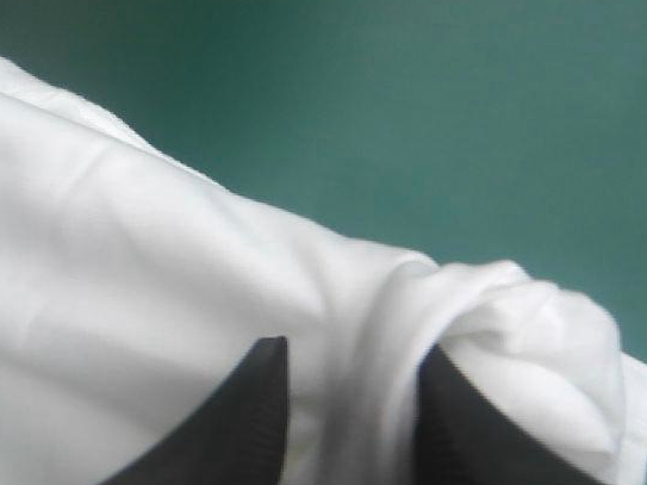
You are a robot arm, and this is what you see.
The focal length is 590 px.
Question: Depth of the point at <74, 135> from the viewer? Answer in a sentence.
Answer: The point at <74, 135> sits about 16.0cm away.

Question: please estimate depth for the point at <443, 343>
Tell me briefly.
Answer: Roughly 11.9cm.

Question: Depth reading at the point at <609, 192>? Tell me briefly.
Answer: 19.7cm from the camera.

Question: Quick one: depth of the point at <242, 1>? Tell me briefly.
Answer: Roughly 20.7cm.

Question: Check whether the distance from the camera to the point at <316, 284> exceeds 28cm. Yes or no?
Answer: no

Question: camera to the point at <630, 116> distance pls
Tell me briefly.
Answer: 20.3cm from the camera.

